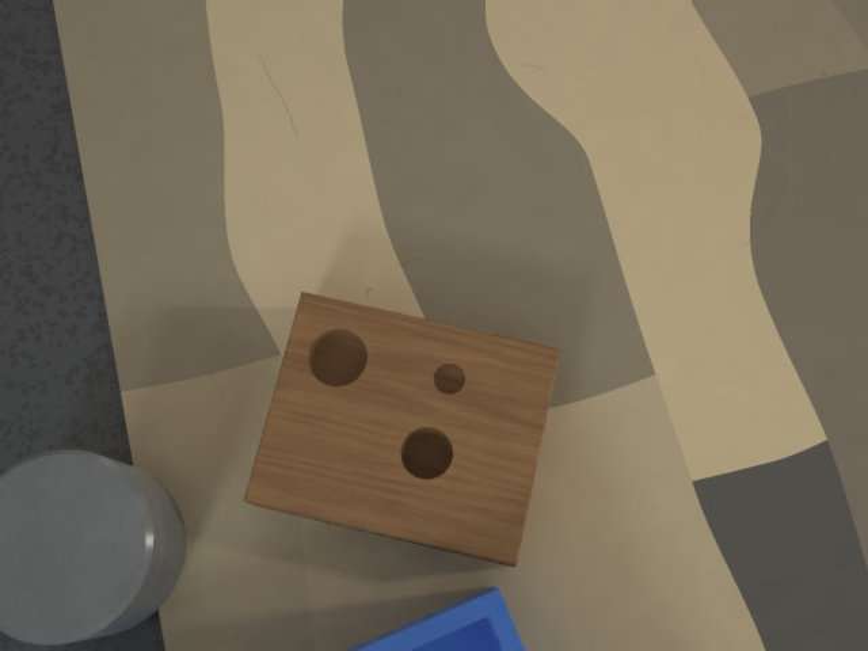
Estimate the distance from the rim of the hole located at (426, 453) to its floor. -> 1.1 cm
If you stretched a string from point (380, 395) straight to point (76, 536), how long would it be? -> 7.9 cm
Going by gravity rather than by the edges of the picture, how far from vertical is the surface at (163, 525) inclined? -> 0°
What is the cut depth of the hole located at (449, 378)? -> 0.4 cm
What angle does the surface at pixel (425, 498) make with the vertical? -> 90°
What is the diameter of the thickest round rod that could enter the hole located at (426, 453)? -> 1.3 cm
